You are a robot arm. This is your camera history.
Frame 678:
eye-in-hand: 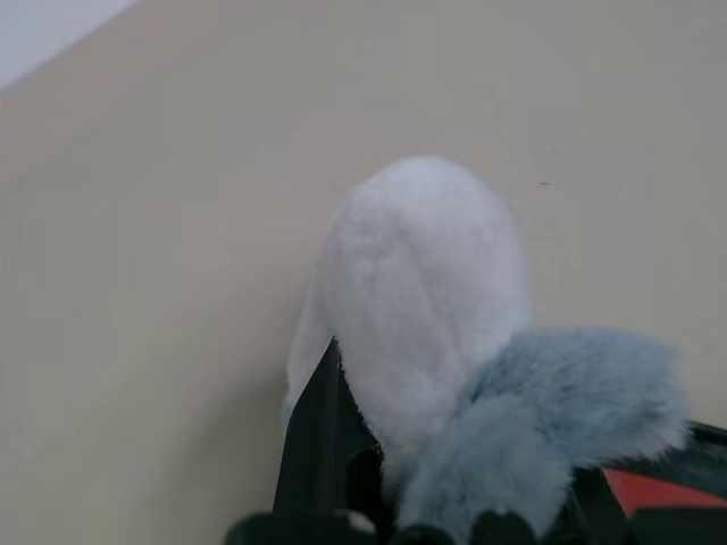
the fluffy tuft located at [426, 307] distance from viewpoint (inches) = 2.6
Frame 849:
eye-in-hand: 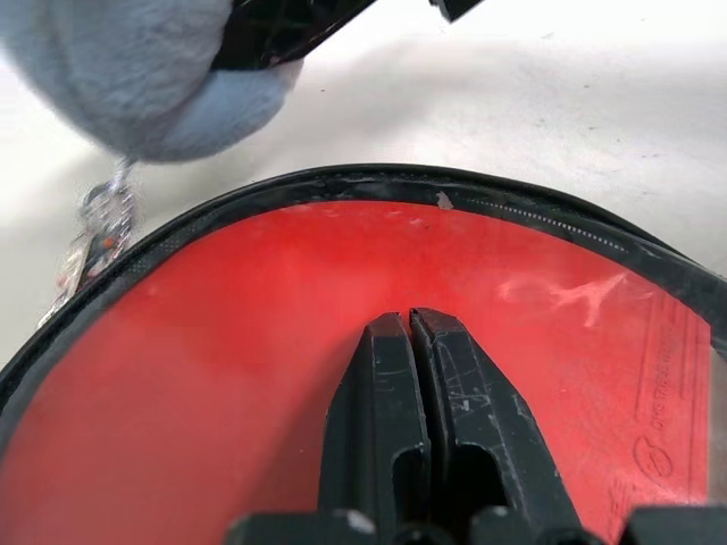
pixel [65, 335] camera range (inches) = 4.4
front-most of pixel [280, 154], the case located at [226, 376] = case located at [226, 376]
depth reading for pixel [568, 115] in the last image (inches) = 8.2
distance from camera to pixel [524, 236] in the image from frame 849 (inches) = 5.1
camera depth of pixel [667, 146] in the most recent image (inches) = 7.6
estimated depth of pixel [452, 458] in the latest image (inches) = 2.4
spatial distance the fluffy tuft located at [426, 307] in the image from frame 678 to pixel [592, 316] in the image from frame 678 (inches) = 4.5
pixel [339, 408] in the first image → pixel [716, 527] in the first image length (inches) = 1.8
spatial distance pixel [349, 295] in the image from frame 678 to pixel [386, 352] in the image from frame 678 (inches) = 0.4
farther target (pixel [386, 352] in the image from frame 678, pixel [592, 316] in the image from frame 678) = pixel [592, 316] in the image from frame 678
